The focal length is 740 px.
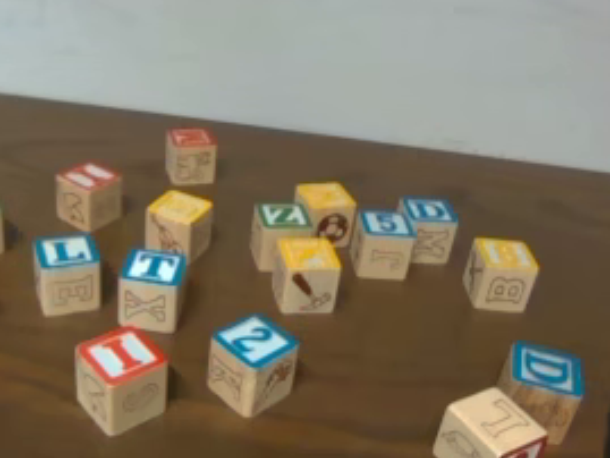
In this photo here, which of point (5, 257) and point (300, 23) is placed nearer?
point (5, 257)

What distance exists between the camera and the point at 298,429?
332 millimetres

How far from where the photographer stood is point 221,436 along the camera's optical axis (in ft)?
1.055

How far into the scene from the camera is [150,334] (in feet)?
1.226

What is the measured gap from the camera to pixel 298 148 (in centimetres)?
59.7

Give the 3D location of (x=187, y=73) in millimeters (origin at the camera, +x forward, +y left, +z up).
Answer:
(605, 99, 129)

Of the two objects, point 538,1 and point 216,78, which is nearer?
point 538,1

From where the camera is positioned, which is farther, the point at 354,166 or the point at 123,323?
the point at 354,166

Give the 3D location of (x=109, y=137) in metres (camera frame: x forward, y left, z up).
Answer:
(0.571, 0.155, 0.073)

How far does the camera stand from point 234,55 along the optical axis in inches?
23.47

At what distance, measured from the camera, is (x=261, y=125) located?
0.626m

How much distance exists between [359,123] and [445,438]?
0.351m

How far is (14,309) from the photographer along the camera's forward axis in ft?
1.225

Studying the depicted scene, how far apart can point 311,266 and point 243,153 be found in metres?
0.205

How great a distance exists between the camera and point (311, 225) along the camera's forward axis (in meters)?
0.430

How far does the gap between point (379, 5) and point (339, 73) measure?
6.1 cm

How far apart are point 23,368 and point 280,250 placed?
0.479 feet

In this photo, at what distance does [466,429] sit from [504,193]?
0.984 ft

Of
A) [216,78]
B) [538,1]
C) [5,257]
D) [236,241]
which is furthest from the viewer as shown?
[216,78]

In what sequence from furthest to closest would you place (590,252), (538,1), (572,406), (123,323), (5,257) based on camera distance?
(538,1) > (590,252) > (5,257) > (123,323) > (572,406)

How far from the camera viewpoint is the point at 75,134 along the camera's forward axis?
56.3cm

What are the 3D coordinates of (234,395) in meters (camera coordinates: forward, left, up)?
(0.332, 0.032, -0.076)

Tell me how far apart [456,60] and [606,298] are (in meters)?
0.226
